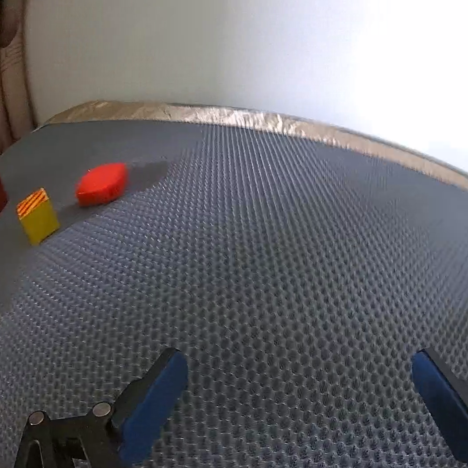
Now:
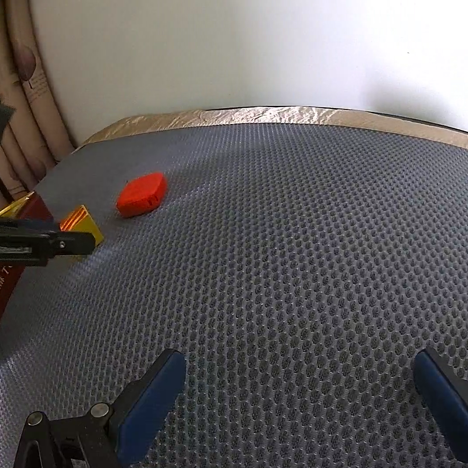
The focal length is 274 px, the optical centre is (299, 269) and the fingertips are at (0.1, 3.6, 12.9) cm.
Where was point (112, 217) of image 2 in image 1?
[69, 204]
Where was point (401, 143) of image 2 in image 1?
[364, 161]
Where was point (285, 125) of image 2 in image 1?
[250, 131]
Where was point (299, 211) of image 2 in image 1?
[274, 216]
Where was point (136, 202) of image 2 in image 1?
[97, 191]
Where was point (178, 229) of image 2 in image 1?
[145, 223]
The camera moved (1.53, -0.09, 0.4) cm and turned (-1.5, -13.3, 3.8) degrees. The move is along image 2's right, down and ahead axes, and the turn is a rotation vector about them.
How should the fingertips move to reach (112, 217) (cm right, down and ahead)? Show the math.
In image 1: (69, 204)
Lens distortion: too large to triangulate
Estimated depth: about 22.0 cm
Right of the camera: about -18.4 cm
Down from the camera: about -5.1 cm
Offset = (right, down, depth) - fingertips = (-18.4, -5.1, 22.0) - (0.1, 3.6, 12.9) = (-18.5, -8.7, 9.1) cm
Between the fingers? no
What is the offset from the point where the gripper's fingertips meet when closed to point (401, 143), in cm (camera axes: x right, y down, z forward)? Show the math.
In image 1: (364, 161)
Lens distortion: too large to triangulate
Estimated depth: about 24.0 cm
Right of the camera: about 10.3 cm
Down from the camera: about -12.6 cm
Offset = (right, down, depth) - fingertips = (10.3, -12.6, 24.0) - (0.1, 3.6, 12.9) = (10.2, -16.2, 11.1) cm
Between the fingers? no
